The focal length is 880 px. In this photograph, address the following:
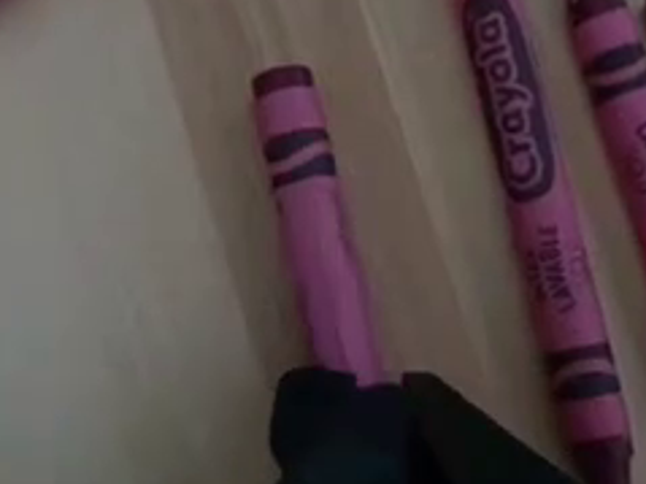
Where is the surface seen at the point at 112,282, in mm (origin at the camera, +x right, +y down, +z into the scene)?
(-27, 5, 112)

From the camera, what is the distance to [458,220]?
118mm

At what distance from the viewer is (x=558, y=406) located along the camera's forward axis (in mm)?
113

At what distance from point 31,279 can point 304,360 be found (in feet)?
0.118

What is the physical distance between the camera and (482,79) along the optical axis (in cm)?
11.9

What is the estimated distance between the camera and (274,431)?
0.107 m

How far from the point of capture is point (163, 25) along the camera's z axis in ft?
0.389

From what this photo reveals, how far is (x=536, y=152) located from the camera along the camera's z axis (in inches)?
4.49

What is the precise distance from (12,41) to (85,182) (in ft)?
0.070

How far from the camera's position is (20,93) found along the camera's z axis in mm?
115

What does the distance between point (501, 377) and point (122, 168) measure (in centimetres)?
5.6

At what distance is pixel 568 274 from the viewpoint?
0.111 meters

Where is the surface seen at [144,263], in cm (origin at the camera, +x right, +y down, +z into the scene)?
(-2.3, 0.3, 11.3)

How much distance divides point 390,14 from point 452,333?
0.044m

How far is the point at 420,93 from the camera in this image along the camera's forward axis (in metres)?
0.121

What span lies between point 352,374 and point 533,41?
0.051 m

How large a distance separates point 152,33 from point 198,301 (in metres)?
0.036

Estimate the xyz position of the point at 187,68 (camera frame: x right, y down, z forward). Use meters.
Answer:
(-0.018, -0.023, 0.118)
